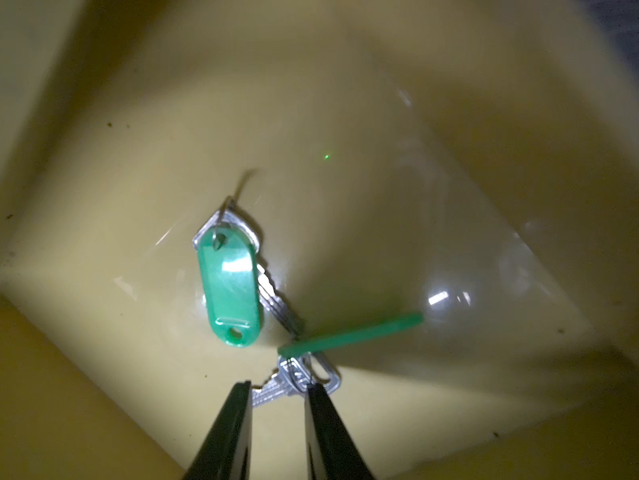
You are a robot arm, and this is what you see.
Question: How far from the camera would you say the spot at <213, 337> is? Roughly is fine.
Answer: About 113 millimetres.

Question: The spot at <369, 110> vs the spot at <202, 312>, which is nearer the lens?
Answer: The spot at <369, 110> is nearer the lens.

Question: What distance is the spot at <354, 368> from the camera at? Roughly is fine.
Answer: Roughly 108 millimetres.

